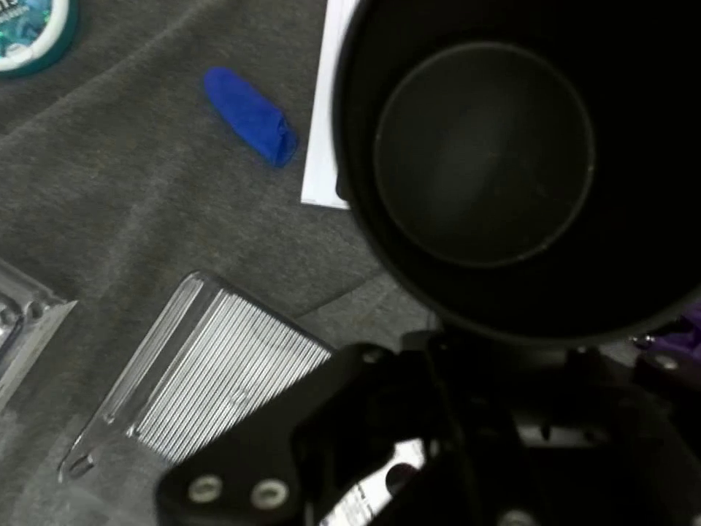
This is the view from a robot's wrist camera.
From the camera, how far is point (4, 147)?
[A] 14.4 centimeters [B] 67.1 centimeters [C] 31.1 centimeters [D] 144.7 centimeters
C

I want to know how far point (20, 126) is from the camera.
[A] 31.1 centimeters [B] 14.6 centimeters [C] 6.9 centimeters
A

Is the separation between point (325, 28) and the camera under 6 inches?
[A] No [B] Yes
A

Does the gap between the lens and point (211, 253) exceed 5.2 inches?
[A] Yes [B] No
A

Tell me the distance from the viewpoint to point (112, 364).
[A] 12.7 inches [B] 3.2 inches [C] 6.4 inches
A

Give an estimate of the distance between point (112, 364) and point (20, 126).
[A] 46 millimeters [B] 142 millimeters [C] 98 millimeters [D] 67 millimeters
B

